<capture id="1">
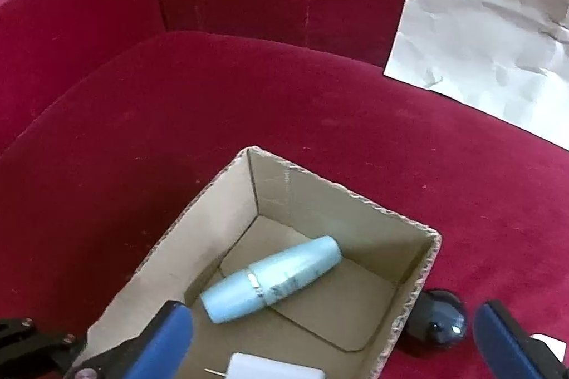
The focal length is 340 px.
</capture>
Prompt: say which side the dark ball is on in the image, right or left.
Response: right

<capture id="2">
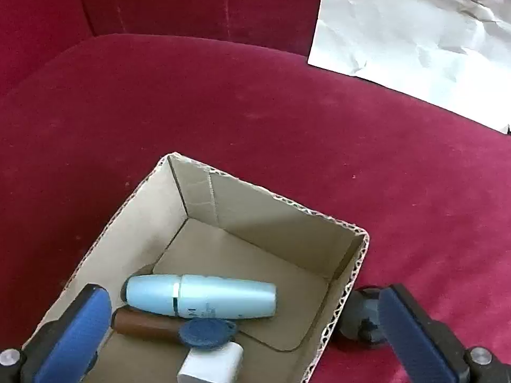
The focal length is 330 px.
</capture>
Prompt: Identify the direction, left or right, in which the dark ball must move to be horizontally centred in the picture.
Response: left

